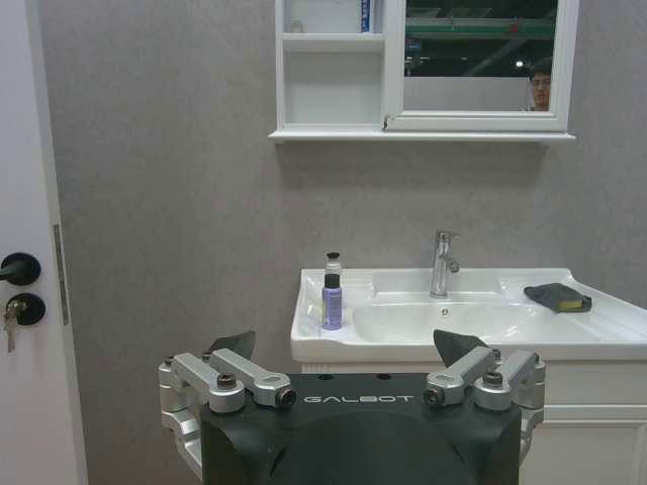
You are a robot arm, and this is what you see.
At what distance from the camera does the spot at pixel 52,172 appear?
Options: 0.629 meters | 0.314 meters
0.629 meters
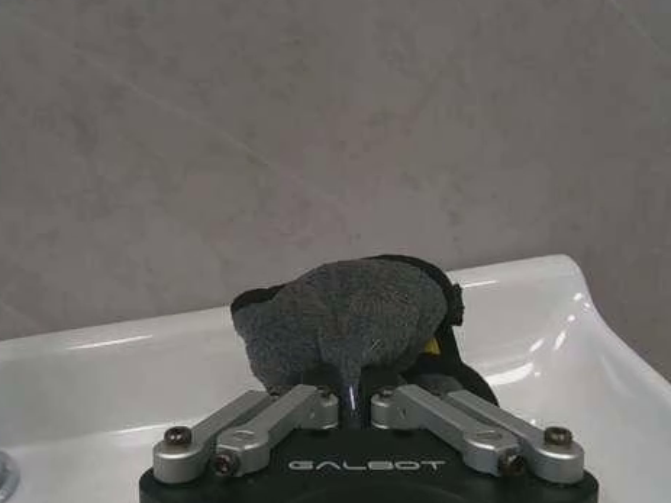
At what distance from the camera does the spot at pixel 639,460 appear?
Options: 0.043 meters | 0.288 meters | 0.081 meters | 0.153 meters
0.288 meters
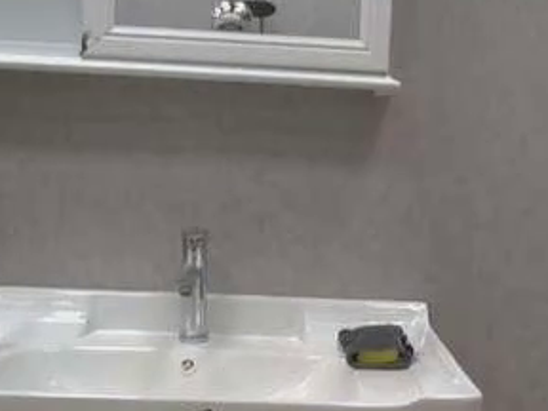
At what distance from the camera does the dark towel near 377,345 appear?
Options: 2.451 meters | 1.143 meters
1.143 meters
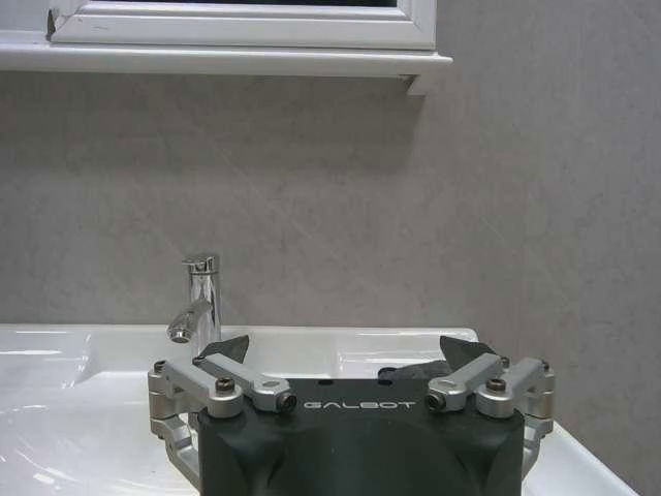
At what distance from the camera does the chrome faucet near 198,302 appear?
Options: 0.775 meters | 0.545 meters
0.545 meters
